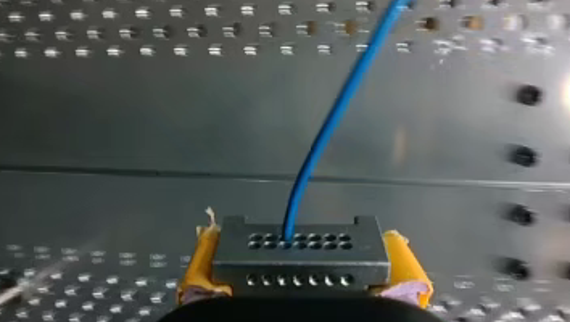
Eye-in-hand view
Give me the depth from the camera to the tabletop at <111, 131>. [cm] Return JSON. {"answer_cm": 28.8}
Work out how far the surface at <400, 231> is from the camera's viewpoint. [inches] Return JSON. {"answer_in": 10.4}
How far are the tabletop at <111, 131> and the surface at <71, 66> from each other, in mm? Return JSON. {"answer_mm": 43}
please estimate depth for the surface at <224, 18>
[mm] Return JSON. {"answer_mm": 261}
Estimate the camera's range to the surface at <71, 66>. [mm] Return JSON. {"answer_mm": 285}
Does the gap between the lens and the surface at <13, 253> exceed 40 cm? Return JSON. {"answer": false}
